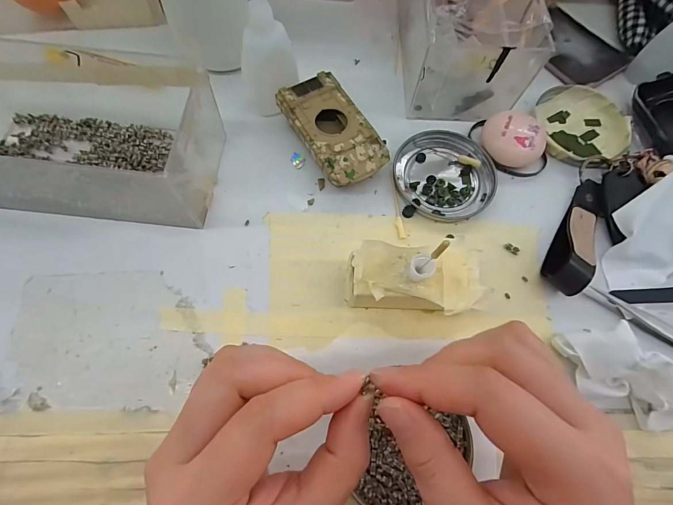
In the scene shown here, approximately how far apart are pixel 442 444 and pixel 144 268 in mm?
215

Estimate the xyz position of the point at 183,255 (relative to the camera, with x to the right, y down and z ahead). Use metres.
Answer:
(-0.108, 0.002, 0.251)

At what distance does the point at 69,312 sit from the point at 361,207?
211 millimetres

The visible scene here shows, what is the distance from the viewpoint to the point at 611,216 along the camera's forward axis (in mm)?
262

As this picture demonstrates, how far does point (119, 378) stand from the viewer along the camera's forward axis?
21.9 cm

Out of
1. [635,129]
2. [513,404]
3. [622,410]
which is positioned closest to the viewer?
[513,404]

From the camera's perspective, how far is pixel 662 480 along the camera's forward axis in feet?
0.688

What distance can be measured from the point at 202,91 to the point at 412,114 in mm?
171

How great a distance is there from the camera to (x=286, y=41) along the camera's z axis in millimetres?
258

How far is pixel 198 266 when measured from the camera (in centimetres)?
24.9

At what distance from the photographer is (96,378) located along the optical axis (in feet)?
0.716

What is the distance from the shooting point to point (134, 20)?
32.9 centimetres

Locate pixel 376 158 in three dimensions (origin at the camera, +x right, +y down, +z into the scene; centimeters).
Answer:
(3.0, -7.0, 26.3)

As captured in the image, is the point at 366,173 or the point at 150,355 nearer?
the point at 150,355

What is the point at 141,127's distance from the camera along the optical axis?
0.281 meters

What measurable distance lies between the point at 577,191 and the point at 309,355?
24.3 cm

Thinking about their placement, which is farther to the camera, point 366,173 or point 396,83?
point 396,83

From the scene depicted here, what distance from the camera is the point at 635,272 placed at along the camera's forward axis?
10.11 inches

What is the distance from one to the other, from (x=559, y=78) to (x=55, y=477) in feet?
1.538

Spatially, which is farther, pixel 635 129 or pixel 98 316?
pixel 635 129

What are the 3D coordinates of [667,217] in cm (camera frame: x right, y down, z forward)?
(23.9, -2.5, 25.6)

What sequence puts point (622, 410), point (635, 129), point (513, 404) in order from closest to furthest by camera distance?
point (513, 404) → point (622, 410) → point (635, 129)

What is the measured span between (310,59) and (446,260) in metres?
0.221
